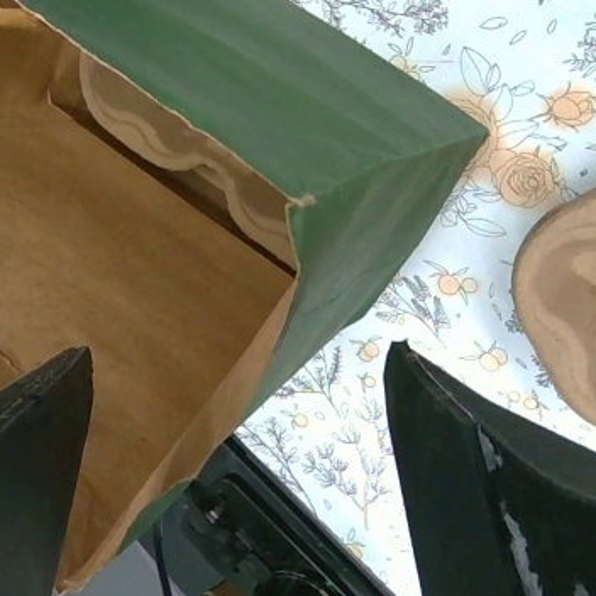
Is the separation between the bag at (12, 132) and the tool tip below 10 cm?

No

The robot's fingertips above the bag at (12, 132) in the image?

No

